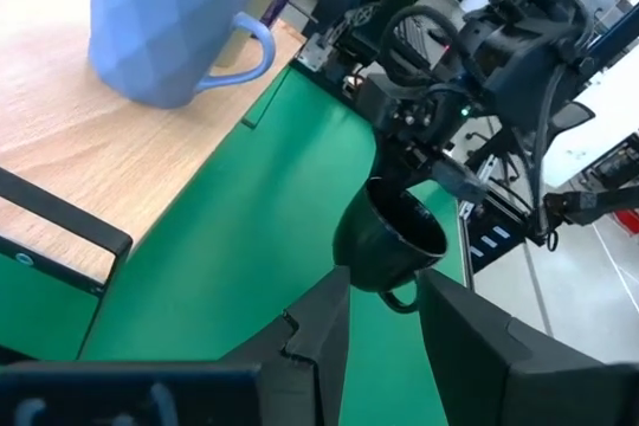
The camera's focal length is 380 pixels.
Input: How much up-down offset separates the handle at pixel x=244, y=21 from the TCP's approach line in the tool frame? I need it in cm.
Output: Up: 9.0 cm.
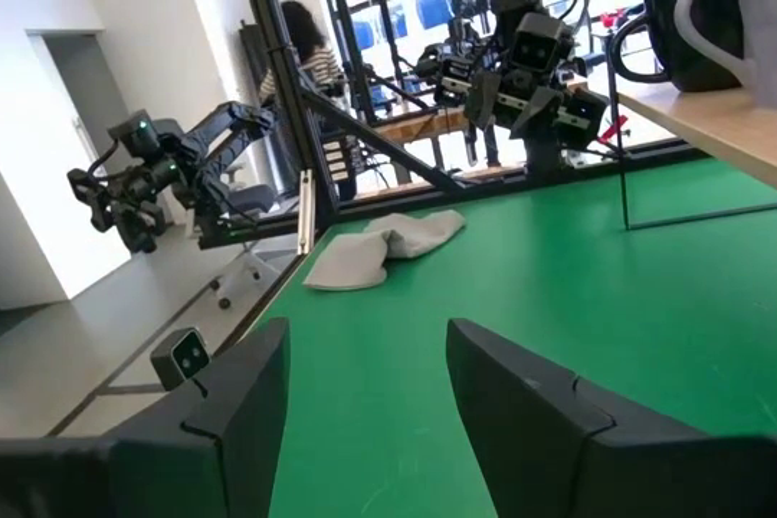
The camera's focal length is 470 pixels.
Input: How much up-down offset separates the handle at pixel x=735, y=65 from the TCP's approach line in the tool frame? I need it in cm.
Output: Up: 6.8 cm.
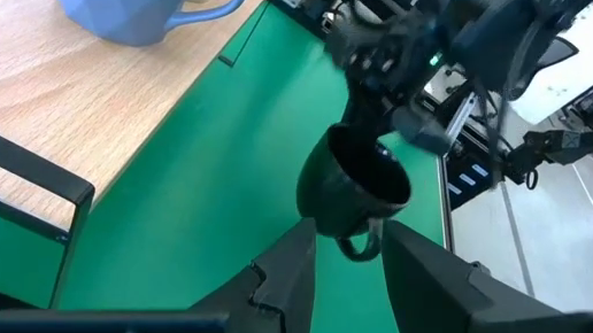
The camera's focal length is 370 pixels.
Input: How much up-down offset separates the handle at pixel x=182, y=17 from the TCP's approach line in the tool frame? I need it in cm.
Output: Up: 6.7 cm.
